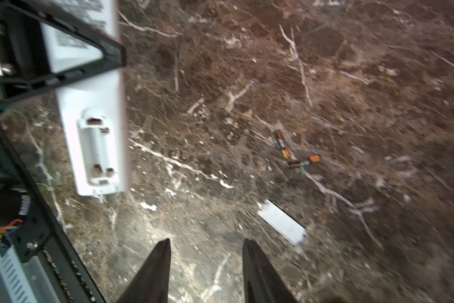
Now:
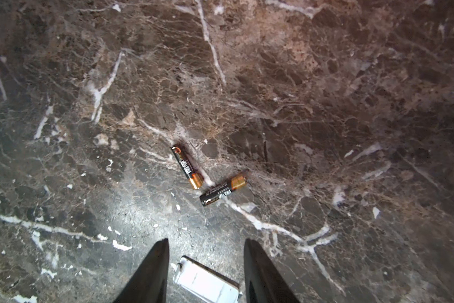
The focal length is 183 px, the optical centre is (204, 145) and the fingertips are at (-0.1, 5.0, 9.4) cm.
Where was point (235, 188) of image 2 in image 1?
[312, 161]
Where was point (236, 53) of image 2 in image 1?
[320, 93]
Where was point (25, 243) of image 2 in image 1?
[161, 170]
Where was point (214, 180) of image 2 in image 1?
[297, 156]
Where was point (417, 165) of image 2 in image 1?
[435, 173]
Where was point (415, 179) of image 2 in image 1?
[434, 182]
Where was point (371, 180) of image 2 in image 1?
[403, 177]
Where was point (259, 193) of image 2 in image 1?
[326, 170]
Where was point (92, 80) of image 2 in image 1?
[231, 90]
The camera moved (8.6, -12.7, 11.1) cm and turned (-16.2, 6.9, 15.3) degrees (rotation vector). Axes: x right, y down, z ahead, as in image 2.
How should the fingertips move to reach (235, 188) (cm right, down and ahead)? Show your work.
In image 1: (312, 161)
Lens distortion: small
With the camera's turn undone = (312, 161) rotated by (16.2, -6.9, -15.3) degrees = (281, 84)
Shift in y = 84 - 188 = -104 px
Pixels from centre = 84 - 145 = -61 px
Depth = (focal length * move down - pixels from centre * move ahead) / shift = (183 * (-12.7) - (-61) * 11.1) / (-104) = (-2324.1 - (-677.1)) / (-104) = -1647 / (-104) = 15.8 cm
Right of the camera: about 2.6 cm
Down from the camera: about 3.4 cm
From the fingertips = (right, down, depth) - fingertips = (2.6, 3.4, 15.8) - (-0.1, 5.0, 9.4) = (2.7, -1.6, 6.4) cm
Would the fingertips close on that exact spot? no
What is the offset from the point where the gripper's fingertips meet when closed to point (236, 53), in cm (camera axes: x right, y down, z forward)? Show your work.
In image 1: (320, 93)
Lens distortion: small
With the camera's turn undone = (320, 93) rotated by (16.2, -6.9, -15.3) degrees = (280, 6)
Shift in y = 6 - 53 = -47 px
Pixels from centre = 6 - 145 = -139 px
Depth = (focal length * move down - pixels from centre * move ahead) / shift = (183 * (-12.7) - (-139) * 11.1) / (-47) = (-2324.1 - (-1542.9)) / (-47) = -781.2 / (-47) = 16.6 cm
Right of the camera: about 2.9 cm
Down from the camera: about -7.8 cm
From the fingertips = (right, down, depth) - fingertips = (2.9, -7.8, 16.6) - (-0.1, 5.0, 9.4) = (3.0, -12.8, 7.2) cm
Would the fingertips close on that exact spot? no
